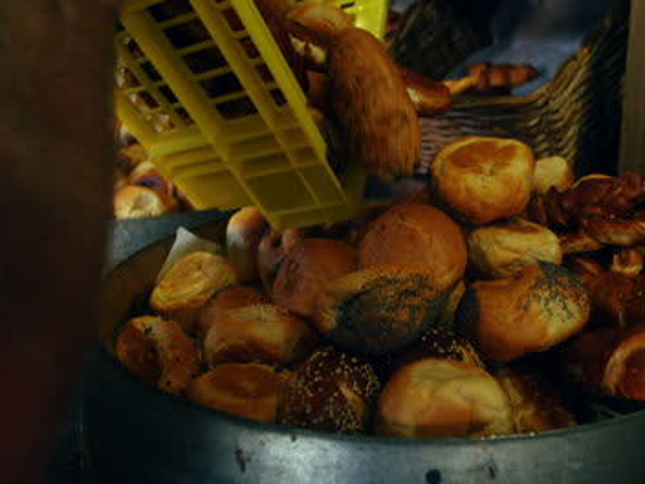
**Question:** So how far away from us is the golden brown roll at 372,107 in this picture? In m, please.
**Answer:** The depth is 0.613m.

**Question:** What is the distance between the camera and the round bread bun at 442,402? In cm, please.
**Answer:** It's roughly 50.7cm from the lens.

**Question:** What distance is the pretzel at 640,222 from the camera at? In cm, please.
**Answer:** Estimated at 69.5cm.

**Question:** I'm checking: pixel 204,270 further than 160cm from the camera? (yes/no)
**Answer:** no

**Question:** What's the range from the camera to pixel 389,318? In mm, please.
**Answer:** Depth: 562mm.

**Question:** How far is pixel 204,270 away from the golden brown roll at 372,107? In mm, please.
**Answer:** It comes to 255mm.

